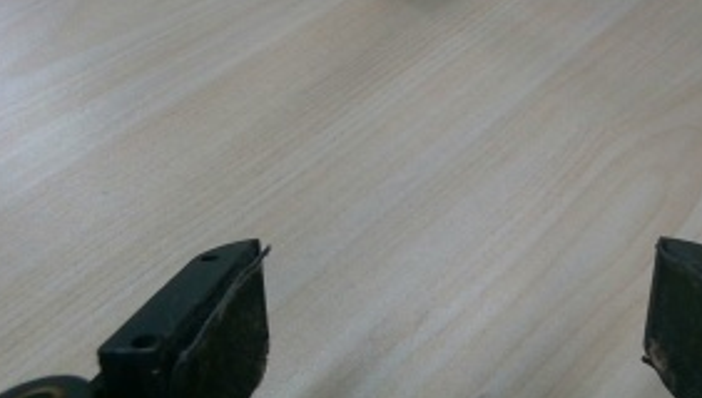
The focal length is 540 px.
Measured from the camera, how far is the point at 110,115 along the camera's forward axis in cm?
18.4

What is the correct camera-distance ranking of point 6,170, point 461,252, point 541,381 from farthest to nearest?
point 6,170
point 461,252
point 541,381

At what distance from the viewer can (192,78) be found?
19.2 centimetres

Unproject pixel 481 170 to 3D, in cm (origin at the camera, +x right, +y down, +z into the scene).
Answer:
(3.9, -0.8, 15.7)

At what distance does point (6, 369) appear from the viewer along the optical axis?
134 mm

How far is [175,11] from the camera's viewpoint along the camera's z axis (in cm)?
21.6

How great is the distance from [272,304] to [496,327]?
5.6 cm

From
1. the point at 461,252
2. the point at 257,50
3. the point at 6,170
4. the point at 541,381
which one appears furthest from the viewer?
the point at 257,50

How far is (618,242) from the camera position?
0.138 m

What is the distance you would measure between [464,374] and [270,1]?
0.160 meters

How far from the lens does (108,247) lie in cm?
15.3

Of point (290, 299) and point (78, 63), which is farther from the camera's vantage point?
point (78, 63)

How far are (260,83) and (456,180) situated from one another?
0.249 feet

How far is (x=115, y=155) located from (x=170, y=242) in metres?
0.040

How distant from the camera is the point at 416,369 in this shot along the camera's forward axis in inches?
4.86

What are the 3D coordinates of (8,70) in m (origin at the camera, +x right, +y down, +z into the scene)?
(-0.115, -0.043, 0.201)

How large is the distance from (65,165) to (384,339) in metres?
0.111

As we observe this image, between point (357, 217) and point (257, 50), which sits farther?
point (257, 50)

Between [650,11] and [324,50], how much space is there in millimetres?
124

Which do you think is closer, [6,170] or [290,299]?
[290,299]

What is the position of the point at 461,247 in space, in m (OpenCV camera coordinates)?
(0.030, 0.013, 0.142)

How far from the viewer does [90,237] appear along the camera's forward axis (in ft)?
0.509

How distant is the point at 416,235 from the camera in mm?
146
